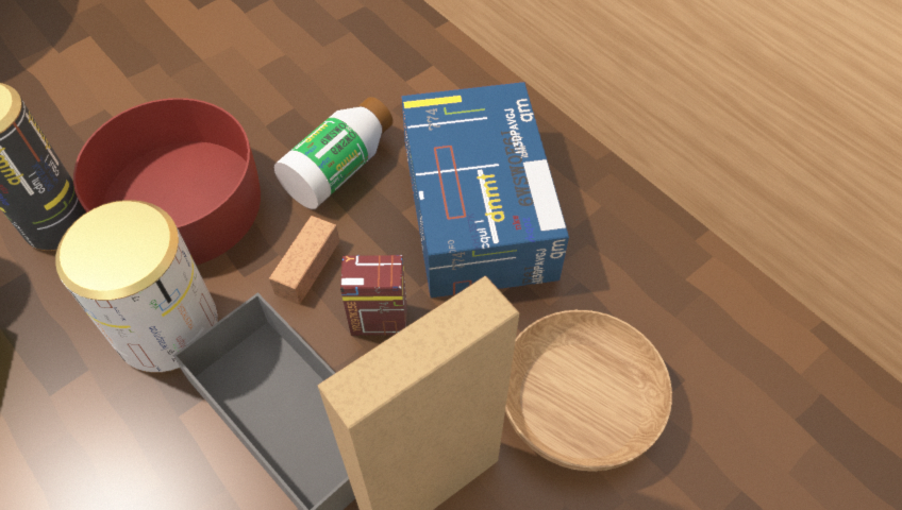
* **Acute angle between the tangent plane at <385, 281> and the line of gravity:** 89 degrees
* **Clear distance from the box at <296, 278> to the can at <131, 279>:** 43 mm
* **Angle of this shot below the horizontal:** 57 degrees
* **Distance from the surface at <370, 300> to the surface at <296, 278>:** 73 mm
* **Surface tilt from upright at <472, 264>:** 0 degrees
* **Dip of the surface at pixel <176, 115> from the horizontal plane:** 89 degrees
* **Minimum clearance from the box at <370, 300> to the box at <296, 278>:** 36 mm
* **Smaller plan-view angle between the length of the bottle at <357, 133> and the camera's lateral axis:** 52 degrees
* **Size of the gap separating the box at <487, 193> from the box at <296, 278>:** 62 mm
